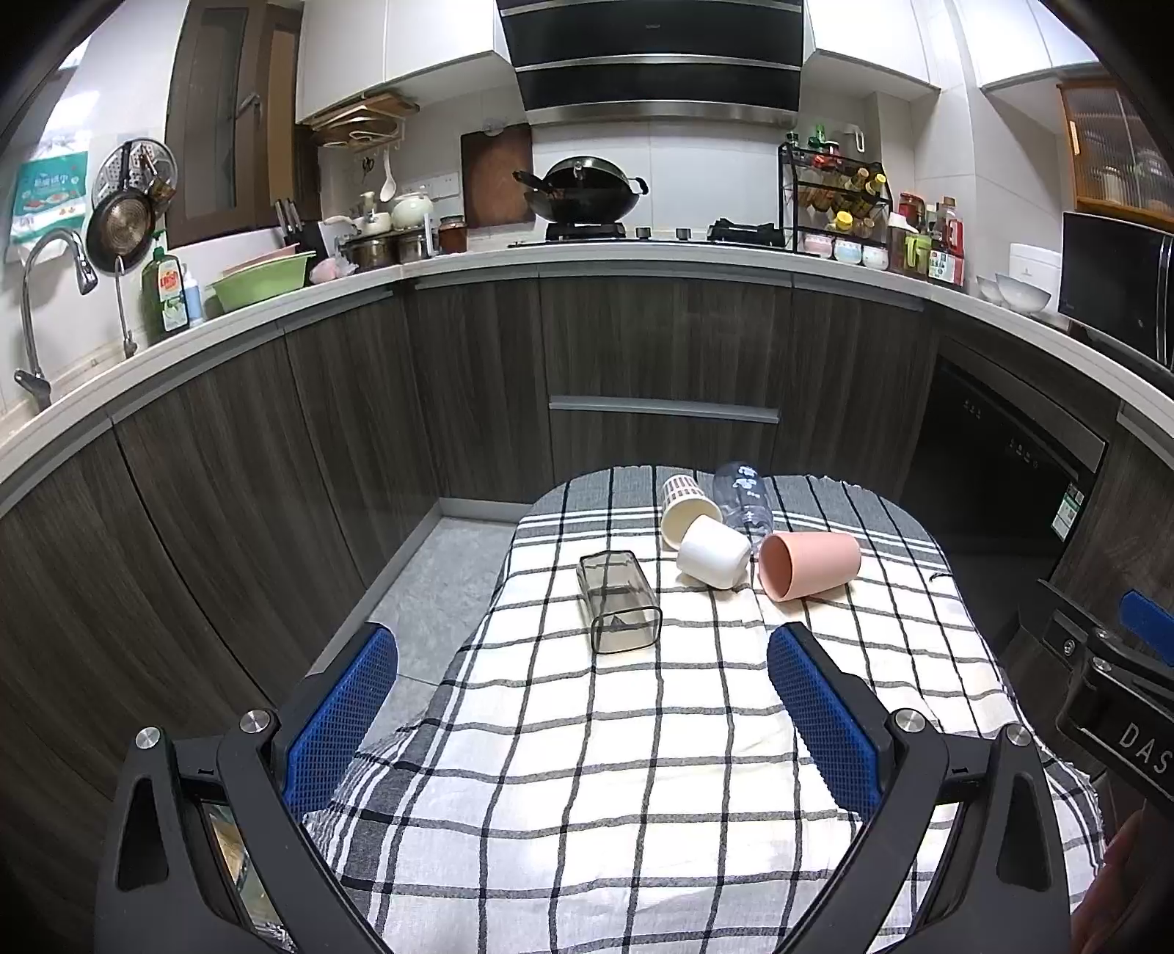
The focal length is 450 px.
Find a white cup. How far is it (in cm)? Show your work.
Location: (715, 555)
Edge pixels: (700, 580), (728, 526)
Apparent span = √((728 - 700)² + (580 - 526)²) = 61 px
True span ≈ 6.2 cm
Depth = focal length × true span / apparent span = 450 × 6.2 / 61 = 45.7 cm
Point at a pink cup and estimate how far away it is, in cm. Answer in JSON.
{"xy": [797, 564], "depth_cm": 40.6}
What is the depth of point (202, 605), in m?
0.527
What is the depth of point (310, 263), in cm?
110.9
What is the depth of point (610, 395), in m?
1.088
